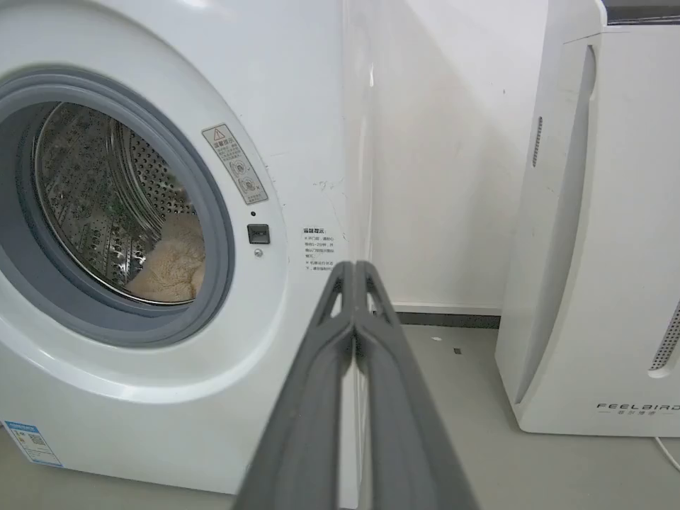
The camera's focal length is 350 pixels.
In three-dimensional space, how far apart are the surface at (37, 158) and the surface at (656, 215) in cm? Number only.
84.6

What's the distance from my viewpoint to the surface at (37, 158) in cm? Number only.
47.3

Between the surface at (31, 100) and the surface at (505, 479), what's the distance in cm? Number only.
85.6

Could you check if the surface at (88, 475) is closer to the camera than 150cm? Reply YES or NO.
YES

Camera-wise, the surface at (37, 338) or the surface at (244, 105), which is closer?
surface at (244, 105)

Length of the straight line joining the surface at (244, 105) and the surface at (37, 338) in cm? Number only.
47.8

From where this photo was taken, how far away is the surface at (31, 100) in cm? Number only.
34.9

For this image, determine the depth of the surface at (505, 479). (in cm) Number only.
59.7

